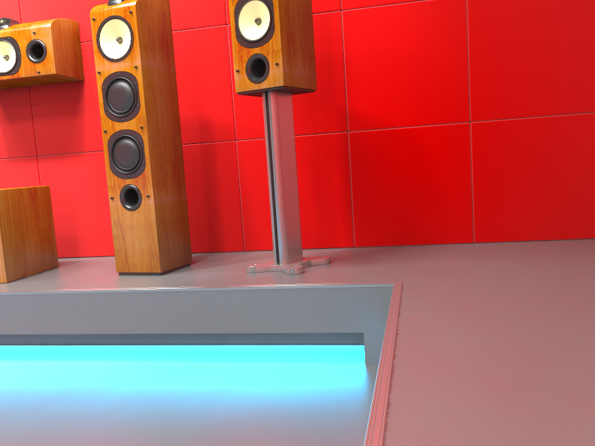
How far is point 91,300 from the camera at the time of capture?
2030mm

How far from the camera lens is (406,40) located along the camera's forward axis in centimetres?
250

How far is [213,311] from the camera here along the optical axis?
195cm

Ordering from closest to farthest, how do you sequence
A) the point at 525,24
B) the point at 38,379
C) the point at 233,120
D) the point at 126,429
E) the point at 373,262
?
1. the point at 126,429
2. the point at 38,379
3. the point at 373,262
4. the point at 525,24
5. the point at 233,120

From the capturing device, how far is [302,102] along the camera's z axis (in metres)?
2.61

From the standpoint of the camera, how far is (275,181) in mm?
2146

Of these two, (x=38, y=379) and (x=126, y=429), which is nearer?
(x=126, y=429)

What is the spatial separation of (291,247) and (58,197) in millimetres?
1338

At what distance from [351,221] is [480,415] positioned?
177 centimetres

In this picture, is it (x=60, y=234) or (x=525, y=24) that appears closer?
(x=525, y=24)

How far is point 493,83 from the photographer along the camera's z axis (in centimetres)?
245

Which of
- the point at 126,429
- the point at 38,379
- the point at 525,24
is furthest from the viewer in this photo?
the point at 525,24

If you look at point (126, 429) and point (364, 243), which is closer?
point (126, 429)

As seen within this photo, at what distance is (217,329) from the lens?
6.41ft

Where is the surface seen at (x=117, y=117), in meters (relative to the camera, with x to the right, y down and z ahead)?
(-0.67, -0.39, 2.22)

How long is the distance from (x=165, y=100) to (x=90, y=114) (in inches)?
27.1

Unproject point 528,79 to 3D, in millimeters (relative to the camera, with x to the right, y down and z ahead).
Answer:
(916, -570, 2427)

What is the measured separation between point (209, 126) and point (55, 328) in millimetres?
1113

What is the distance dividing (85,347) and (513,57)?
2009mm

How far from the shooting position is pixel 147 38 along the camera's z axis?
220 centimetres

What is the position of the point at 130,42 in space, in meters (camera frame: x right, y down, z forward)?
(-0.60, -0.65, 2.16)

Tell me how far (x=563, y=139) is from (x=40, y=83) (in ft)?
7.54

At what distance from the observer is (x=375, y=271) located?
2048 millimetres
